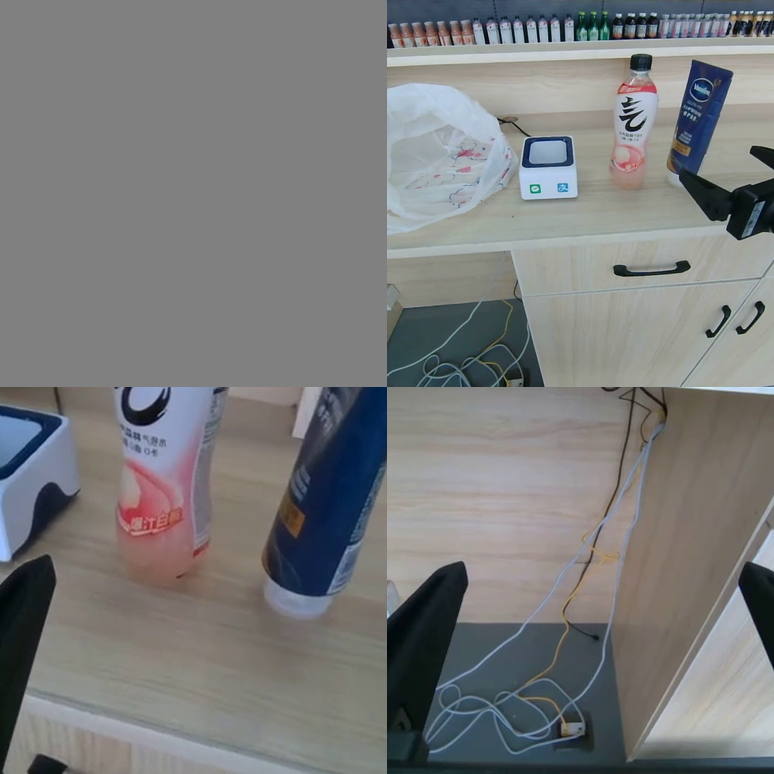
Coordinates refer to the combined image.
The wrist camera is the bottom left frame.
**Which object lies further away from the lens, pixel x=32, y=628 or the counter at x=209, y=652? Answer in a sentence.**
Looking at pixel x=32, y=628 and the counter at x=209, y=652, the one further back is the counter at x=209, y=652.

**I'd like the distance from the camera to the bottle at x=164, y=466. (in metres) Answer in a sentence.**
The distance from the camera to the bottle at x=164, y=466 is 0.257 metres.

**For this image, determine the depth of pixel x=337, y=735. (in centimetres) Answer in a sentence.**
Pixel x=337, y=735 lies at roughly 24.7 centimetres from the camera.

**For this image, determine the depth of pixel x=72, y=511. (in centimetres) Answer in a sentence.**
The depth of pixel x=72, y=511 is 38.5 centimetres.

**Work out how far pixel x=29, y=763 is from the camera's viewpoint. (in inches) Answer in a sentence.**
Pixel x=29, y=763 has a depth from the camera of 12.5 inches.

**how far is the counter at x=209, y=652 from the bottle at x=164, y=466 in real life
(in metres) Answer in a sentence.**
A straight line from the bottle at x=164, y=466 to the counter at x=209, y=652 would be 0.119 metres long.

